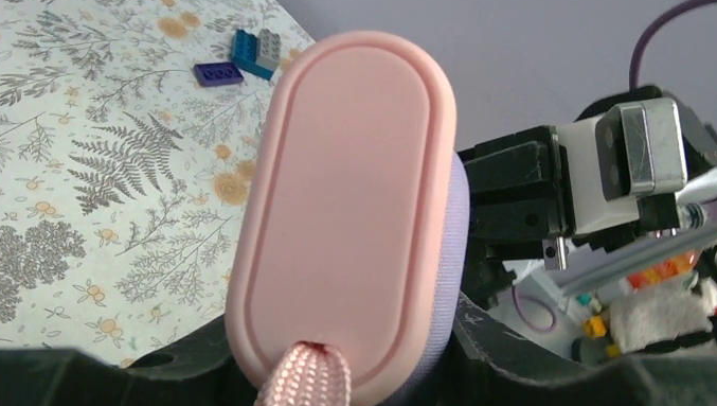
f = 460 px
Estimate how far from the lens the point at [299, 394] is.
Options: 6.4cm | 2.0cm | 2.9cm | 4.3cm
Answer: 6.4cm
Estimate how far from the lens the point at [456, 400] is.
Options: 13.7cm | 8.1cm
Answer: 8.1cm
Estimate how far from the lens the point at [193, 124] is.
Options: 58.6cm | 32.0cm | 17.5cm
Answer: 58.6cm
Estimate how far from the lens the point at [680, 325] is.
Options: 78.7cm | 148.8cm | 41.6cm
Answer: 78.7cm
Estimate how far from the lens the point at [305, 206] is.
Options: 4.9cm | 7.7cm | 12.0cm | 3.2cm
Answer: 7.7cm
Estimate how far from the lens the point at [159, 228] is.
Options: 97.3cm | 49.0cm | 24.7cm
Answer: 49.0cm
